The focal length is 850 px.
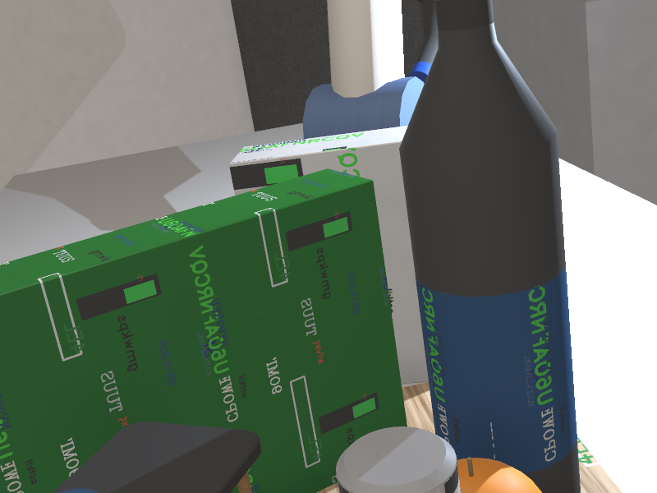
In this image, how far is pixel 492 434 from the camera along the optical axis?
0.493 metres

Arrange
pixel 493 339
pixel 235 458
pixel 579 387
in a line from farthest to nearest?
1. pixel 579 387
2. pixel 493 339
3. pixel 235 458

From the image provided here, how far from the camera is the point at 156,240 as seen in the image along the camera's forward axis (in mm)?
495

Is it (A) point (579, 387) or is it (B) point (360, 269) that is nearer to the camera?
(B) point (360, 269)

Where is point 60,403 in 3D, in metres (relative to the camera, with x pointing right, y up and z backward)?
(-0.150, -0.087, -0.475)

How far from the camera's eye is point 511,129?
1.448ft

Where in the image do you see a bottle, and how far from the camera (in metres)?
(491,255), 0.456 metres

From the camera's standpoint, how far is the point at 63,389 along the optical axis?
474 millimetres

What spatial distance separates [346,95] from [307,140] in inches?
5.37

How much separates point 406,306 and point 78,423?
28.9cm

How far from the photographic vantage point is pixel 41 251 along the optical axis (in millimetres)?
1248

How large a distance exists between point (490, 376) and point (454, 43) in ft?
0.607

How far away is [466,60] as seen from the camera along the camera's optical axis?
1.467ft

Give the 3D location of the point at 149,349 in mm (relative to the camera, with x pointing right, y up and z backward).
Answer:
(-104, -60, -496)

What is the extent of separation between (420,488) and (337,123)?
1.658 ft

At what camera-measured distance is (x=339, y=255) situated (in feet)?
1.802

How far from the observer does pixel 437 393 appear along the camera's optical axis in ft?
1.681
